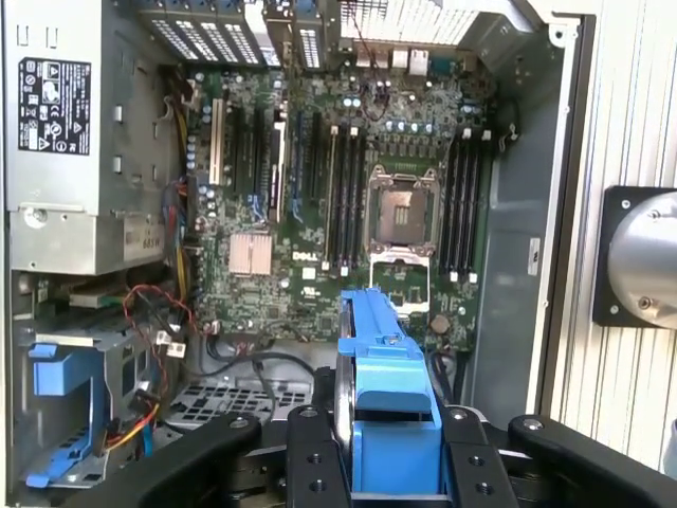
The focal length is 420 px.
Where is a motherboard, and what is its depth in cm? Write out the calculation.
Location: (344, 179)
Edges: (327, 340), (344, 65)
Size in the image = √((344 − 327)² + (340 − 65)²) = 276 px
Physical size ≈ 29.1 cm
Depth = focal length × physical size ÷ size in the image = 420 × 29.1 ÷ 276 = 44.3 cm
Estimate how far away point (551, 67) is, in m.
0.320
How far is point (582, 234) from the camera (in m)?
0.480
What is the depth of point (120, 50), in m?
0.312
